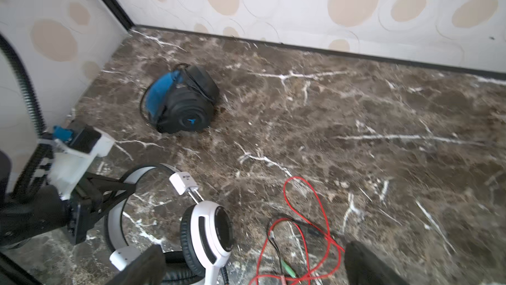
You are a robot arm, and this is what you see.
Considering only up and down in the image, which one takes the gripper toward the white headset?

Down

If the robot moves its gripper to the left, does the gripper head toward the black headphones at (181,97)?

Yep

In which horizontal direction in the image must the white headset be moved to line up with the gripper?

Right

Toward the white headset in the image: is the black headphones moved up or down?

Down

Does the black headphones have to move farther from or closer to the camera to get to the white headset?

Closer

